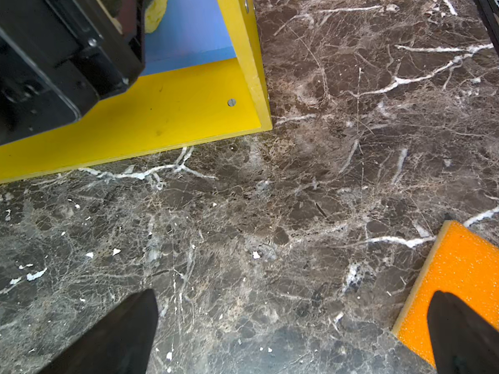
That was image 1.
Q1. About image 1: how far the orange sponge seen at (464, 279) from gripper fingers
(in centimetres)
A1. 23cm

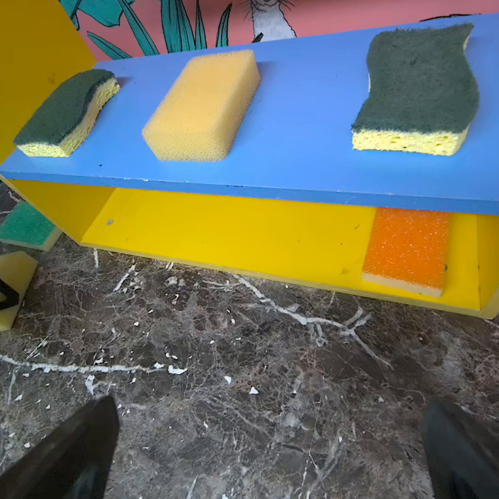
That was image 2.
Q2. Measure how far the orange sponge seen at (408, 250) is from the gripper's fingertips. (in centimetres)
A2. 24cm

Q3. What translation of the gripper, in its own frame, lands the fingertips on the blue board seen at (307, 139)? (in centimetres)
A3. right 3cm, then up 4cm, then forward 19cm

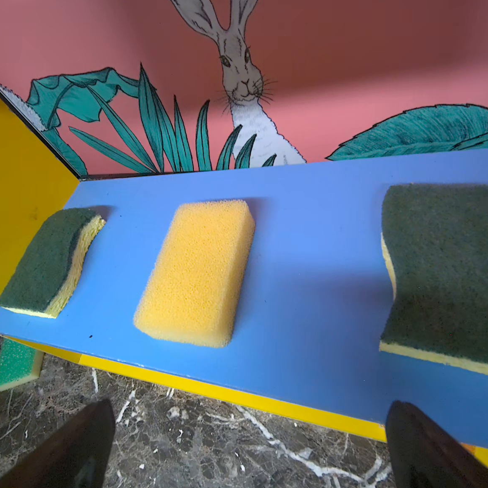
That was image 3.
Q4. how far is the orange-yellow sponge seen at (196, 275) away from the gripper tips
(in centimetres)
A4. 13cm

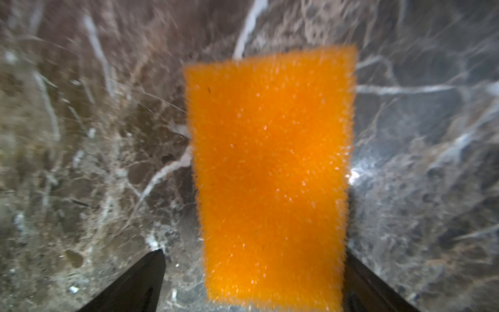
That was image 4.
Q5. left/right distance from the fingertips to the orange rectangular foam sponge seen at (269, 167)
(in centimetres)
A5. right 1cm

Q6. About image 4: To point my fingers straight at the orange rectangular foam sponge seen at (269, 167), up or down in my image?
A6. up

